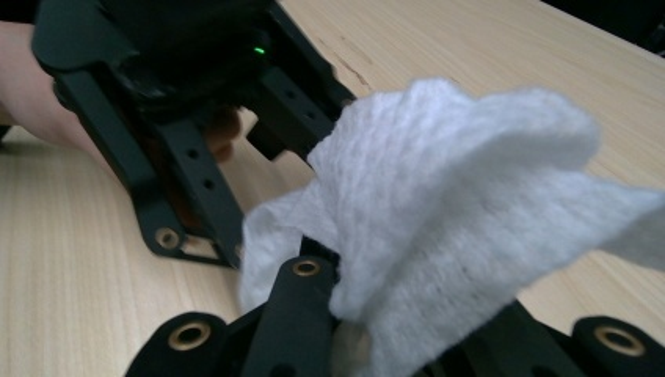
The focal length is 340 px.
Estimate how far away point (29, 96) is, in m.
0.130
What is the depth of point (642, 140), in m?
0.272
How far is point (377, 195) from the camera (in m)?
0.070
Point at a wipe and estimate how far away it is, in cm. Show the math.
Location: (454, 204)
Opposite edges: (387, 92), (482, 323)
Span in pixels = sqrt((482 - 387)^2 + (323 - 92)^2) = 250 px
Physical span: about 5.0 cm
Distance from the camera = focal length * physical span / span in pixels = 340 * 5.0 / 250 = 6.8 cm
